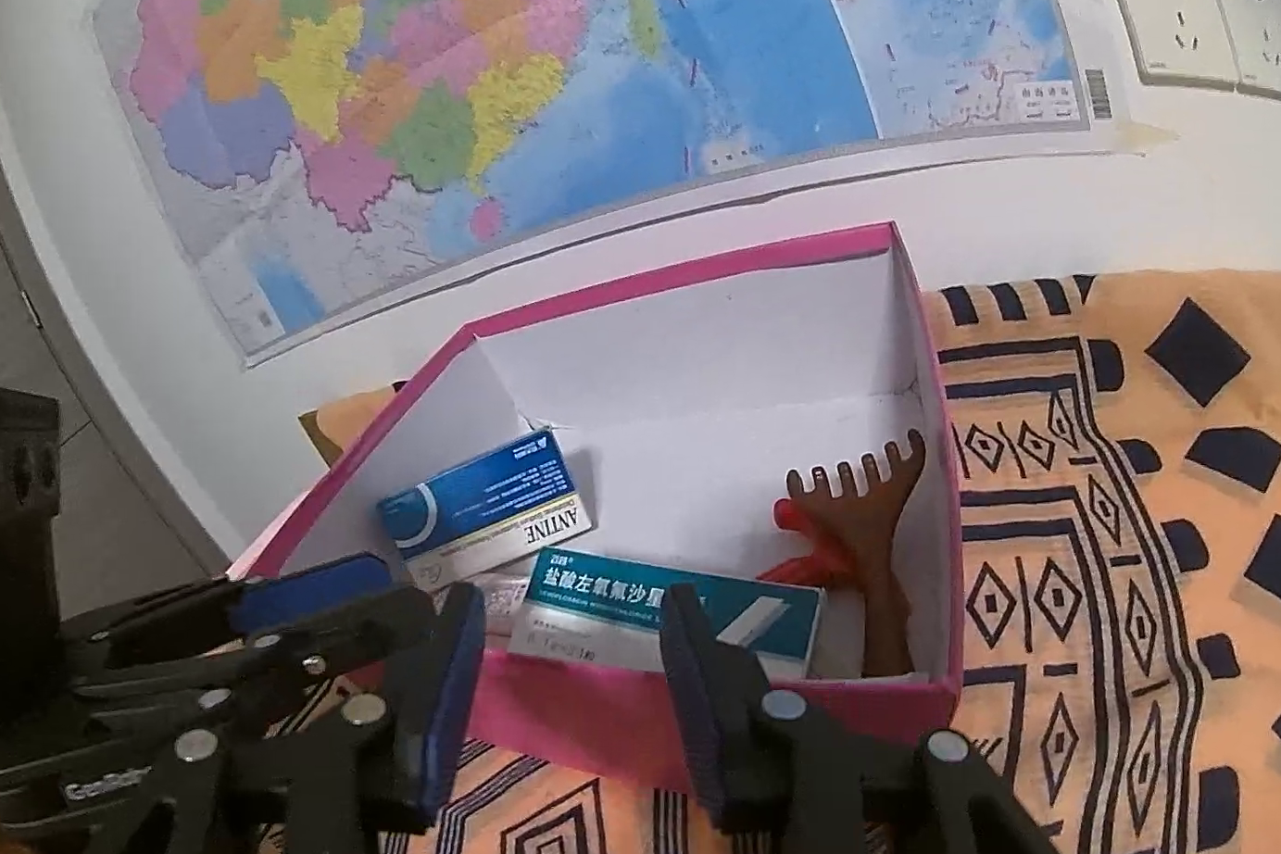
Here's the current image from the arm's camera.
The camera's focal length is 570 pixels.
What length does the box at 507,504 have in centimeters? No need to be exact.
Answer:
I'd say 11cm.
need width of the box at 507,504
Use centimeters. No need to be exact.
Answer:
Best guess: 6cm.
Estimate the camera's range to the map. Use centimeters. No need to be exact.
Answer:
Roughly 35cm.
dist the map at 368,81 to the box at 507,504 in centimeters? No need to be exact.
Answer:
roughly 34cm
